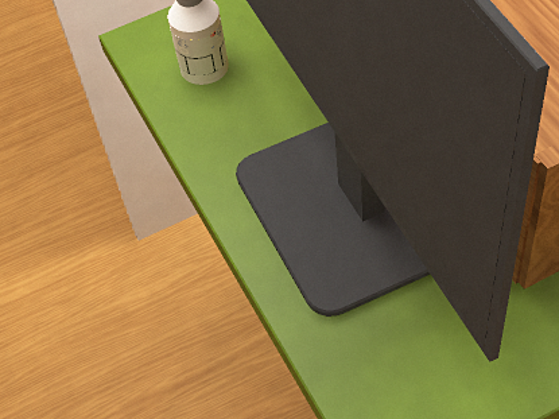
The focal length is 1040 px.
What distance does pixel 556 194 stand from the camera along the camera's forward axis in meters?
0.89

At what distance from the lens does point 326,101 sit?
3.163 feet

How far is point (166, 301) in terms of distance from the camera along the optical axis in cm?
188.2

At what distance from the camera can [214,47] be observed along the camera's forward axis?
116.3cm

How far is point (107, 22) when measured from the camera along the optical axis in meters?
1.55

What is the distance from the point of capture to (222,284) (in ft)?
6.21

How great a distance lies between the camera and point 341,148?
3.345ft

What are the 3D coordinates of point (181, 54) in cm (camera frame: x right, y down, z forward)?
(-11.1, -17.4, 117.1)

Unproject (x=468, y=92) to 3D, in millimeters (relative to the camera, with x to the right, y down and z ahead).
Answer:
(118, -73, 655)

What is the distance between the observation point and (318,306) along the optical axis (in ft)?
3.28

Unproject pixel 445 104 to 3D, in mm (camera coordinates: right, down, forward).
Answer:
(111, -70, 698)

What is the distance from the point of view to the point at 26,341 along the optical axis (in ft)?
6.09
